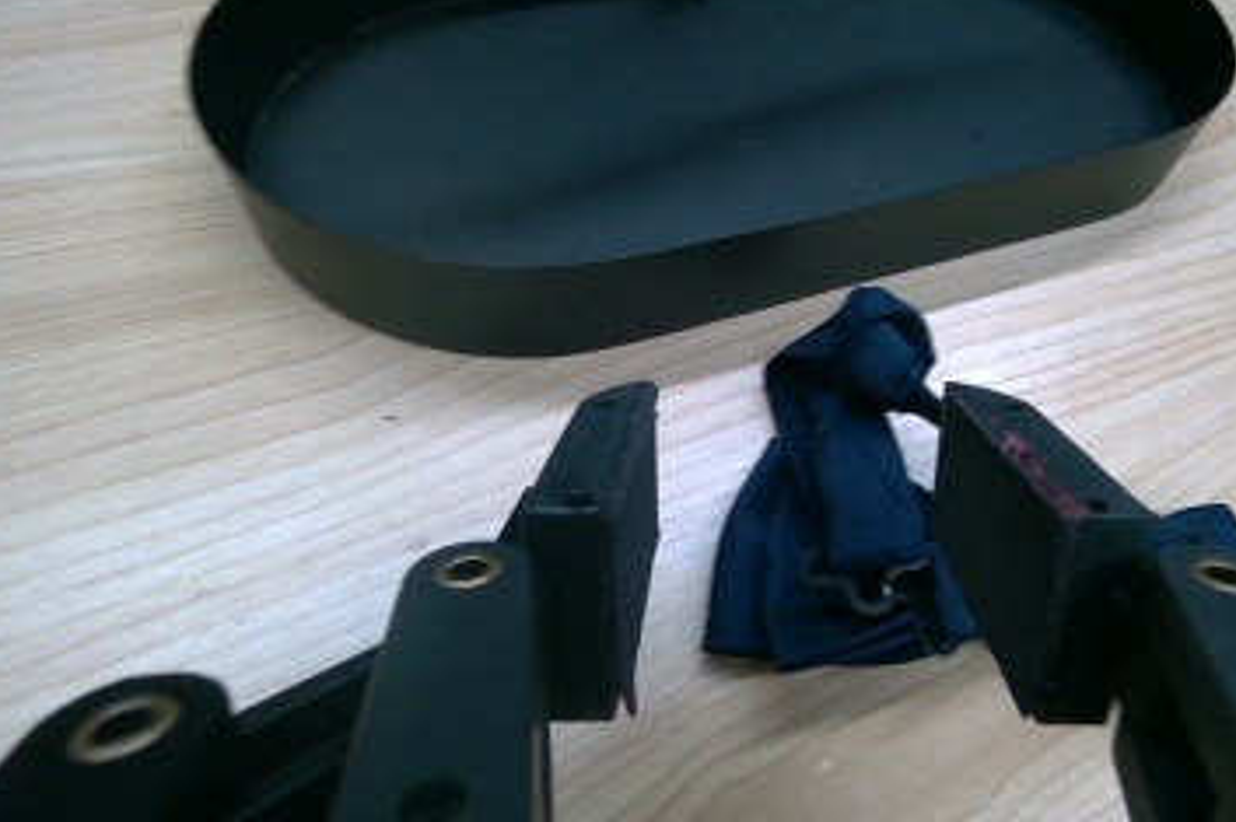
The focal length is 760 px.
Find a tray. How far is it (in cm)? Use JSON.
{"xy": [561, 169], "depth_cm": 20.8}
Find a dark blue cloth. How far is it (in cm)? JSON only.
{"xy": [835, 589], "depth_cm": 13.2}
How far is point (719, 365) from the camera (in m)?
0.179
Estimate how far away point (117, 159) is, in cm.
19.4
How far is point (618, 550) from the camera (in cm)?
7.7
